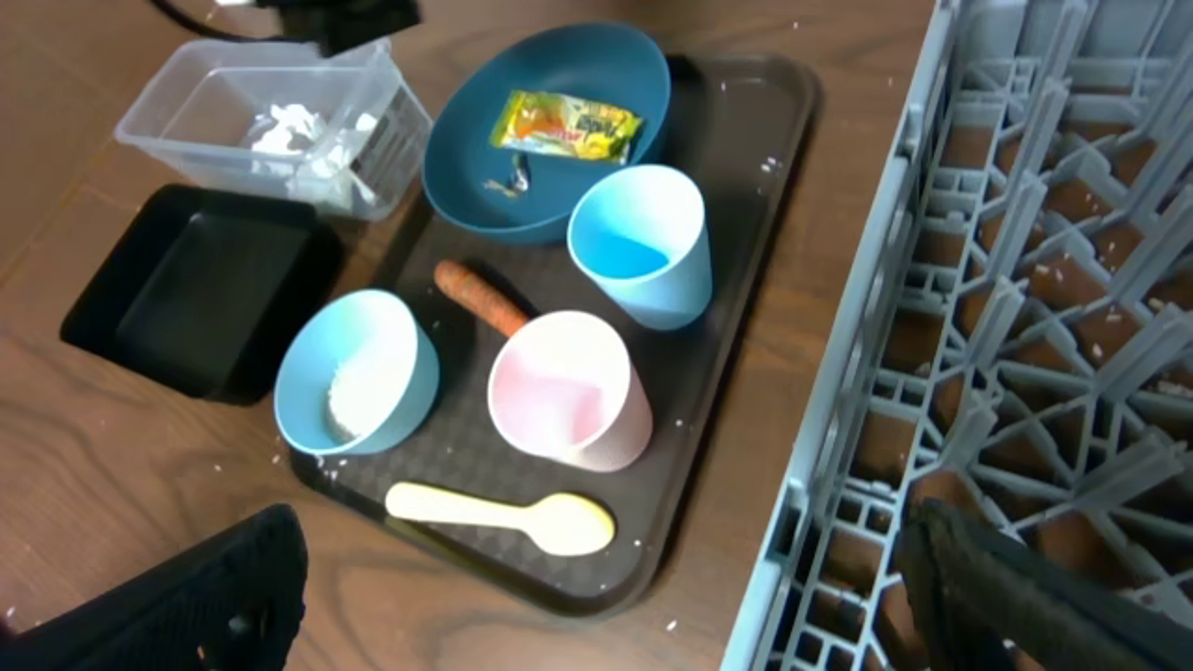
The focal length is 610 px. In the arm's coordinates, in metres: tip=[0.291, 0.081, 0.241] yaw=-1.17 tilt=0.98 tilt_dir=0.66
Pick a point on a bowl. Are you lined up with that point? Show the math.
Bowl: at (366, 327)
Going straight down, the gripper lands at: (740, 615)
Offset right in the image ~ -0.262 m
Offset up in the image ~ 0.202 m
Image right, in the arm's axes = (cos(yaw), sin(yaw)) = (cos(-1.17), sin(-1.17)) = (0.390, -0.921)
Image up, in the arm's axes = (-sin(yaw), cos(yaw)) = (0.921, 0.390)
Move = offset right * image right + offset up * image up = -0.262 * (0.390, -0.921) + 0.202 * (0.921, 0.390) = (0.084, 0.320) m
New position = tip + move = (0.291, 0.081) + (0.084, 0.320) = (0.375, 0.401) m
Distance to move = sqrt(0.084**2 + 0.320**2) = 0.331 m
Lined up (within 0.02 m)? 0.331 >= 0.02, so no
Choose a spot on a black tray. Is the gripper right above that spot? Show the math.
Black tray: at (742, 99)
Going straight down, the gripper lands at: (740, 615)
Offset right in the image ~ 0.028 m
Offset up in the image ~ 0.352 m
Image right, in the arm's axes = (cos(yaw), sin(yaw)) = (cos(-1.17), sin(-1.17)) = (0.390, -0.921)
Image up, in the arm's axes = (-sin(yaw), cos(yaw)) = (0.921, 0.390)
Move = offset right * image right + offset up * image up = 0.028 * (0.390, -0.921) + 0.352 * (0.921, 0.390) = (0.335, 0.111) m
New position = tip + move = (0.291, 0.081) + (0.335, 0.111) = (0.626, 0.192) m
Distance to move = sqrt(0.335**2 + 0.111**2) = 0.353 m
Lined up (within 0.02 m)? 0.353 >= 0.02, so no
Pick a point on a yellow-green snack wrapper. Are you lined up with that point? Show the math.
Yellow-green snack wrapper: at (552, 123)
Going straight down, the gripper lands at: (740, 615)
Offset right in the image ~ -0.115 m
Offset up in the image ~ 0.354 m
Image right, in the arm's axes = (cos(yaw), sin(yaw)) = (cos(-1.17), sin(-1.17)) = (0.390, -0.921)
Image up, in the arm's axes = (-sin(yaw), cos(yaw)) = (0.921, 0.390)
Move = offset right * image right + offset up * image up = -0.115 * (0.390, -0.921) + 0.354 * (0.921, 0.390) = (0.281, 0.244) m
New position = tip + move = (0.291, 0.081) + (0.281, 0.244) = (0.572, 0.325) m
Distance to move = sqrt(0.281**2 + 0.244**2) = 0.372 m
Lined up (within 0.02 m)? 0.372 >= 0.02, so no
